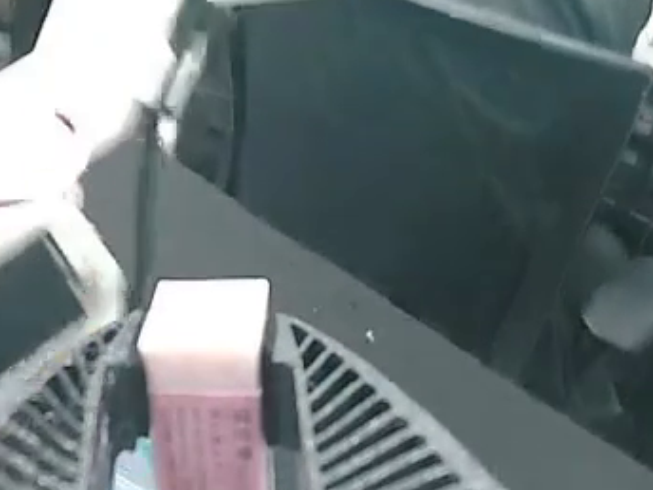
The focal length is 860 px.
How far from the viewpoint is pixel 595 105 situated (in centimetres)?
69.7

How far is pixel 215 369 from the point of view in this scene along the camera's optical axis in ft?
0.395

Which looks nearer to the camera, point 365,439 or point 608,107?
point 365,439

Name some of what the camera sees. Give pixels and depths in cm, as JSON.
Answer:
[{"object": "black office chair", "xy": [420, 183], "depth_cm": 79.0}]

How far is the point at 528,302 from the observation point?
31.24 inches

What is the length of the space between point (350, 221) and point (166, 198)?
0.278 m

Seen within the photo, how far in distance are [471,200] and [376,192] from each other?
91mm

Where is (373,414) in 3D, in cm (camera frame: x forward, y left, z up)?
(10.6, -0.5, -2.0)

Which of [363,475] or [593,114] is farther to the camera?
[593,114]

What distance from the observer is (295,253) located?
1.921ft

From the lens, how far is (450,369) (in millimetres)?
524

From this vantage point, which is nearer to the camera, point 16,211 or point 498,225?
point 16,211

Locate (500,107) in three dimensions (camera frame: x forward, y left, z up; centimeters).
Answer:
(72.8, -14.5, 11.5)

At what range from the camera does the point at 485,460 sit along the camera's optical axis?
0.463 m

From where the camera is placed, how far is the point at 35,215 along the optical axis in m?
0.153

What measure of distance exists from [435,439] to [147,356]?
0.042 m

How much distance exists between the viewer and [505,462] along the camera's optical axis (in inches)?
18.35

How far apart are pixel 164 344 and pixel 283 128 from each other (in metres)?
0.728
